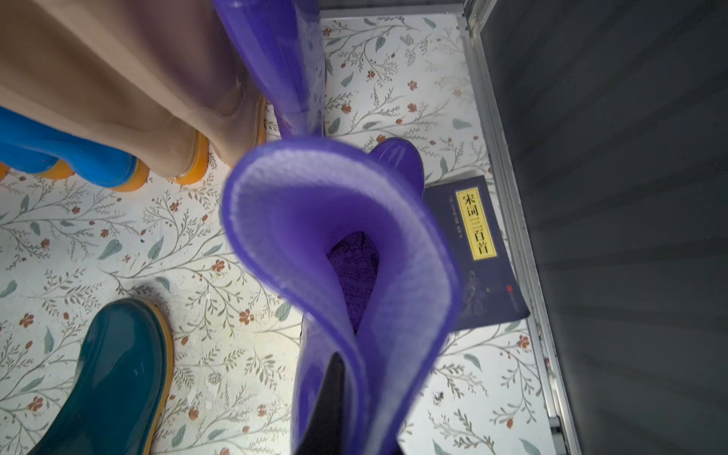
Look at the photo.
**Question:** If I'm looking through this camera, how far away is the spot at 513,40? Roughly is fine.
**Answer:** About 415 mm

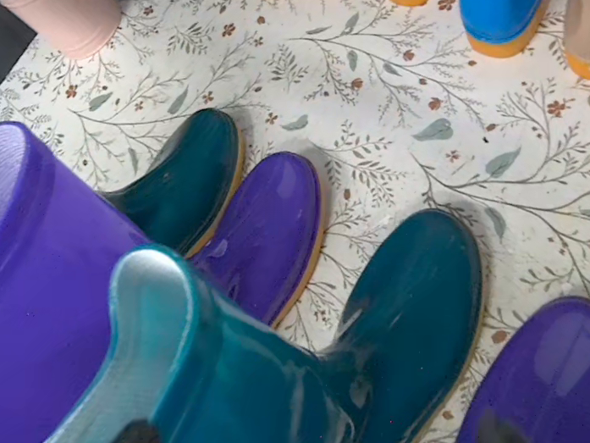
**Question:** If I'm looking through this camera, how far away is the spot at 374,343? Roughly is fine.
**Answer:** About 363 mm

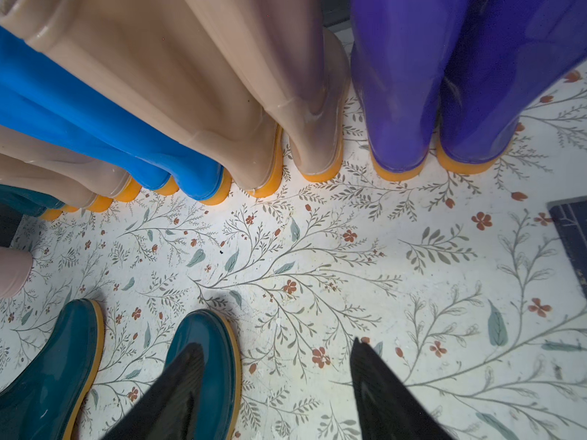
**Question:** If I'm looking through this camera, how far away is the spot at 239,309? Roughly is fine.
**Answer:** About 309 mm

